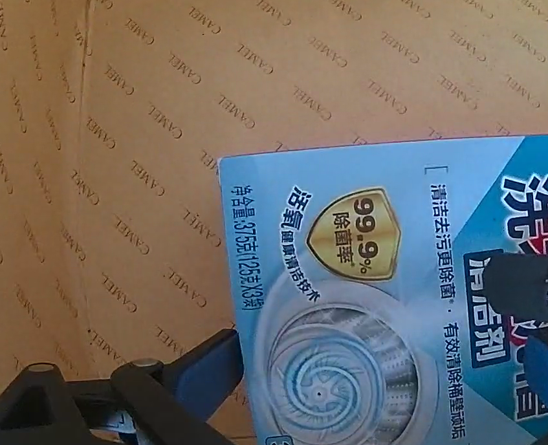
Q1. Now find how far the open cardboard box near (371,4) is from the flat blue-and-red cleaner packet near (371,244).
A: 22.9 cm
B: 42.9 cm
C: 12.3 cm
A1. C

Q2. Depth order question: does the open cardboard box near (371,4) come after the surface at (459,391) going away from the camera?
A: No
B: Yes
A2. B

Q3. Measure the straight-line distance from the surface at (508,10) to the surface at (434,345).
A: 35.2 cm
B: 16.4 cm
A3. B

